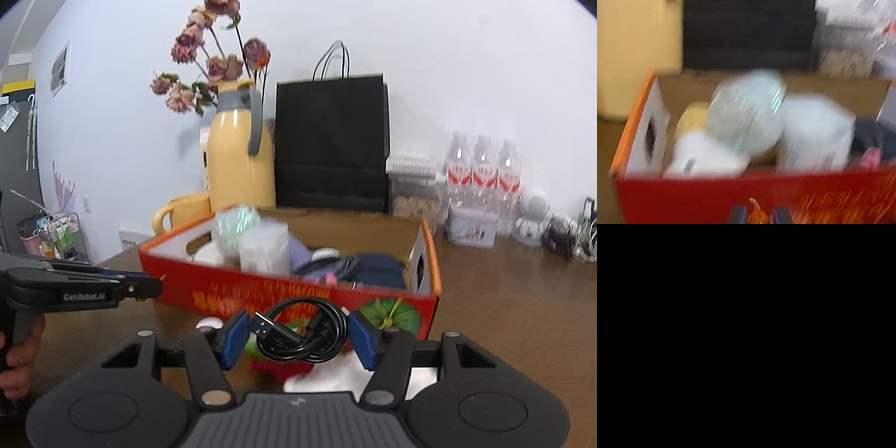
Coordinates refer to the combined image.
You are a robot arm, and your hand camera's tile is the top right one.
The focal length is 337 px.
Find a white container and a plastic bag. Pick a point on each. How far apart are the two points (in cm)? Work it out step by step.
White container: at (817, 132), depth ≈ 25.0 cm
Plastic bag: at (749, 113), depth ≈ 25.3 cm
Difference in the image plane ≈ 5.3 cm
Depth difference = 25.3 − 25.0 = 0.3 cm
Total distance = √(difference in the image plane² + depth difference²) = √(5.3² + 0.3²) = 5.3 cm
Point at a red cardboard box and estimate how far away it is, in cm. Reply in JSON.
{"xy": [807, 194], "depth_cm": 21.8}
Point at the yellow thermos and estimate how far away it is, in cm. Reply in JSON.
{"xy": [634, 25], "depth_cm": 38.5}
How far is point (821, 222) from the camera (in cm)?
23.4
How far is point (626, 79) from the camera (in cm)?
40.8
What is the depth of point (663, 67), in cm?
43.0
